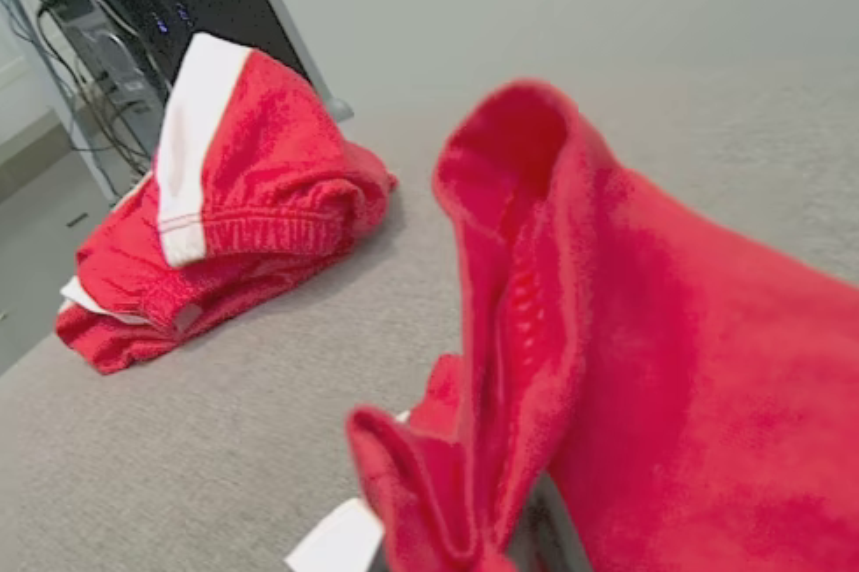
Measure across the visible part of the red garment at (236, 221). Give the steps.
True size ≈ 13.4 cm
Edges: (167, 349), (310, 87)
Apparent size = √((310 − 167)² + (349 − 87)²) = 298 px
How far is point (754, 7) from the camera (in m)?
0.635
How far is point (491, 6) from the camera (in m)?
0.783
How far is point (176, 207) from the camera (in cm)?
36.1
